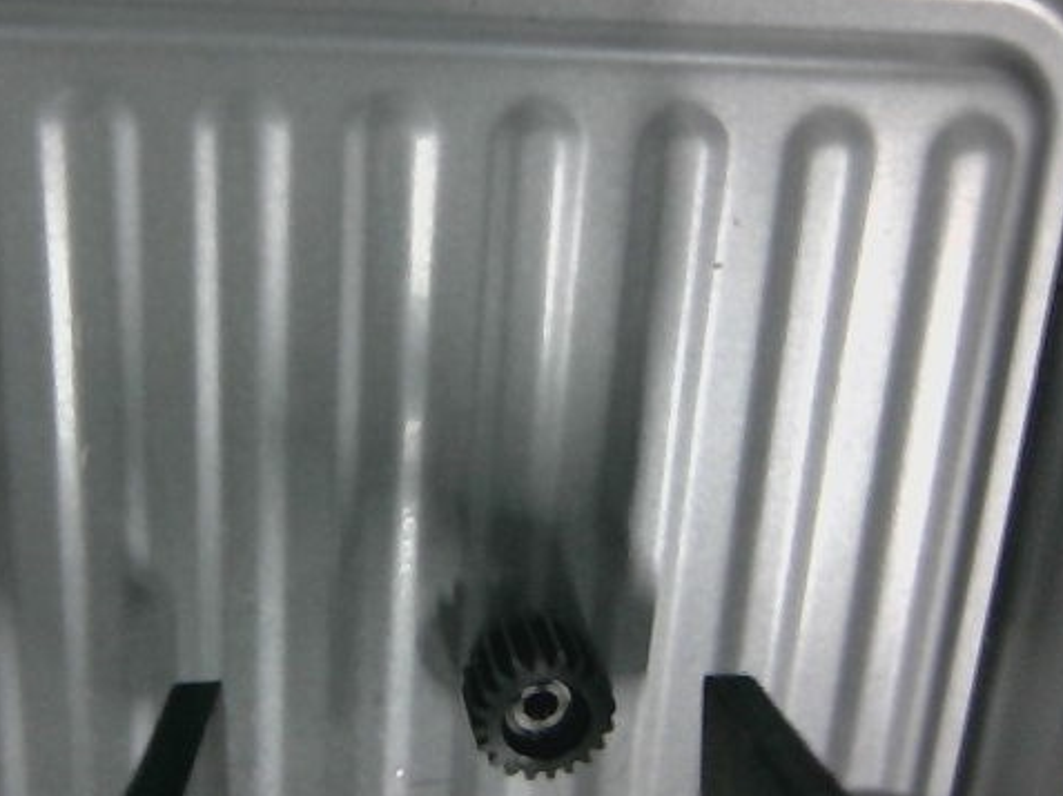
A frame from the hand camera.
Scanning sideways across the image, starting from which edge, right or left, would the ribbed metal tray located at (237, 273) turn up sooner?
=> Left
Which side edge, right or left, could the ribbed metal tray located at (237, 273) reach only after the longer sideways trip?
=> Right
